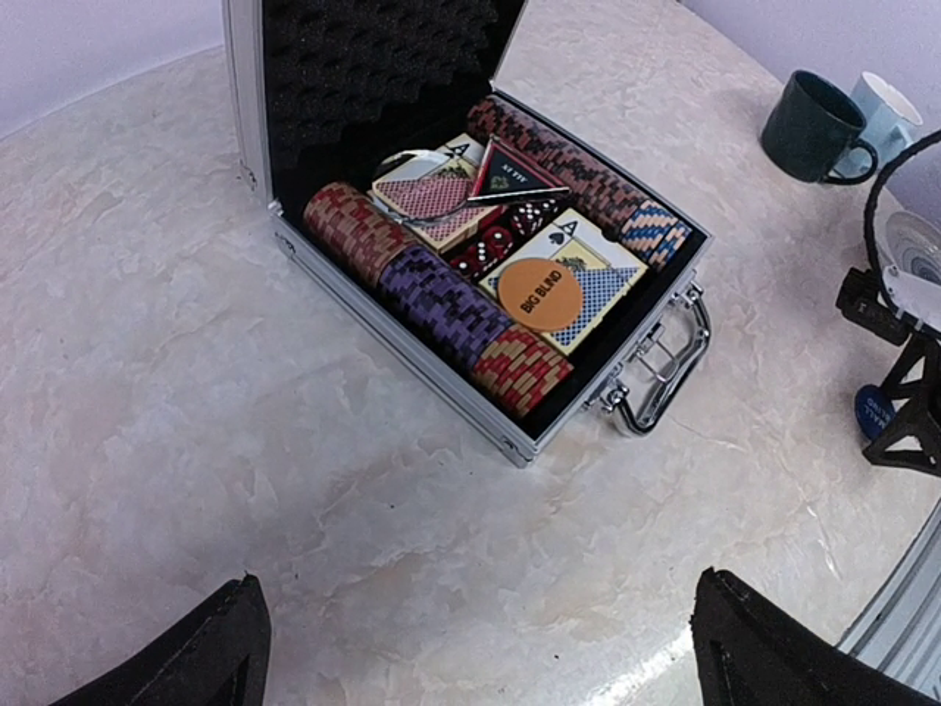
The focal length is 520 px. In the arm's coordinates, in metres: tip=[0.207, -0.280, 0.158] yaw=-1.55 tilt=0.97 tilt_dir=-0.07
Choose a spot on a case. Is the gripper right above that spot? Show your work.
Case: at (344, 84)
Going straight down, the gripper lands at: (436, 614)
Gap right in the picture ≈ -0.064 m
Gap up in the picture ≈ 0.255 m
Picture right, in the arm's axes = (cos(yaw), sin(yaw)) = (cos(-1.55), sin(-1.55)) = (0.021, -1.000)
Picture up, in the arm's axes = (-sin(yaw), cos(yaw)) = (1.000, 0.021)
Move = gap right · picture right + gap up · picture up = -0.064 · (0.021, -1.000) + 0.255 · (1.000, 0.021) = (0.254, 0.069) m
Target = tip + move = (0.207, -0.280) + (0.254, 0.069) = (0.461, -0.211) m
Distance to move = √(0.254² + 0.069²) = 0.263 m
Lined up (within 0.02 m)? 0.263 ≥ 0.02, so no
